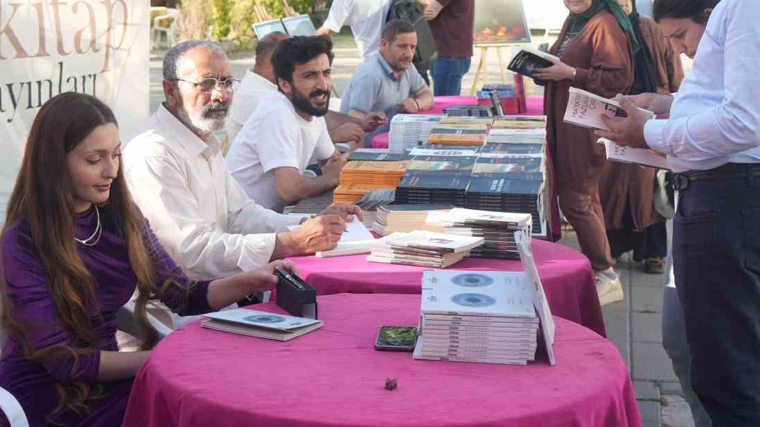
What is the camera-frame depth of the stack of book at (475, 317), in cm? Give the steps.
Edges: (419, 318), (538, 318)
Real size across the line of sight ≈ 29.8 cm
Size in the image = 538 - 419 = 119 px
Focal length ≈ 1060 px
Distance = focal length × real size / size in the image = 1060 × 29.8 / 119 = 265.4 cm
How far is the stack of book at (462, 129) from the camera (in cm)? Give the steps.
Edges: (430, 130), (488, 132)
Real size across the line of sight ≈ 27.7 cm
Size in the image = √((488 - 430)² + (132 - 130)²) = 58 px
Distance = focal length × real size / size in the image = 1060 × 27.7 / 58 = 506.2 cm
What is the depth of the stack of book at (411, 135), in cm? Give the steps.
Edges: (390, 123), (437, 123)
Real size across the line of sight ≈ 24.7 cm
Size in the image = 437 - 390 = 47 px
Distance = focal length × real size / size in the image = 1060 × 24.7 / 47 = 557.1 cm
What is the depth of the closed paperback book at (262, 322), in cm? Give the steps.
Edges: (204, 315), (310, 332)
Real size across the line of sight ≈ 29.9 cm
Size in the image = √((310 - 204)² + (332 - 315)²) = 107 px
Distance = focal length × real size / size in the image = 1060 × 29.9 / 107 = 296.2 cm
